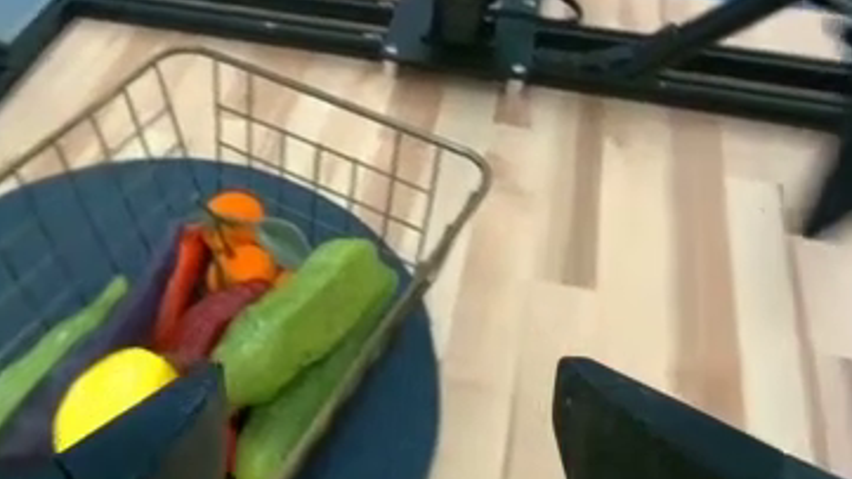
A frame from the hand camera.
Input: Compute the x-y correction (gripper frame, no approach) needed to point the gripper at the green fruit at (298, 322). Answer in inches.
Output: Go 0.9 in to the left and 4.4 in down.
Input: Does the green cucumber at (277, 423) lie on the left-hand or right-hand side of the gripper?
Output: It's left for the green cucumber at (277, 423).
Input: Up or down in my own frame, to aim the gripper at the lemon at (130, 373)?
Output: In the gripper's frame, the vertical direction toward the lemon at (130, 373) is down.
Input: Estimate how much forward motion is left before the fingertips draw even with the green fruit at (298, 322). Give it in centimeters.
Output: Estimated 27.0 cm.
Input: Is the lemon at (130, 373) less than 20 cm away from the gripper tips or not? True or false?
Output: false
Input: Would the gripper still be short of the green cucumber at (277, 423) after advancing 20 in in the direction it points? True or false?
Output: false
